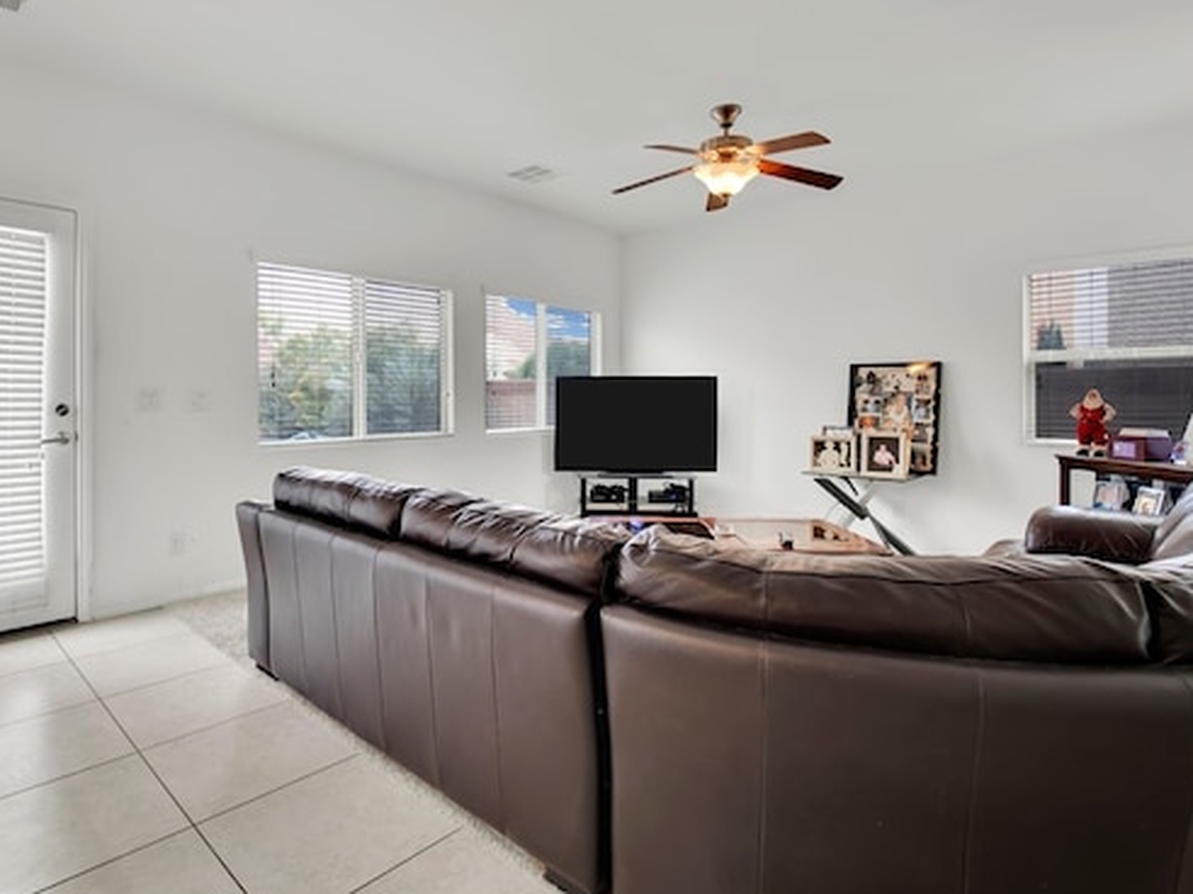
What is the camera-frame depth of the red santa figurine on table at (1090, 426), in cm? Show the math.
Edge pixels: (1096, 388), (1084, 455)
Real span across the view ~ 38.2 cm
Span in pixels = sqrt((1096 - 1084)**2 + (455 - 388)**2) = 68 px
Focal length ~ 670 px
Depth = focal length * real span / span in pixels = 670 * 38.2 / 68 = 376.4 cm
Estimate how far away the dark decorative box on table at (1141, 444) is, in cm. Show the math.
Edge pixels: (1109, 443), (1173, 446)
Real span across the view ~ 32.4 cm
Span in pixels = sqrt((1173 - 1109)**2 + (446 - 443)**2) = 64 px
Depth = focal length * real span / span in pixels = 670 * 32.4 / 64 = 339.2 cm
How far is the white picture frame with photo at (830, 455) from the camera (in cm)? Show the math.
Edge pixels: (810, 452), (856, 452)
Real span across the view ~ 32.0 cm
Span in pixels = 856 - 810 = 46 px
Depth = focal length * real span / span in pixels = 670 * 32.0 / 46 = 466.1 cm
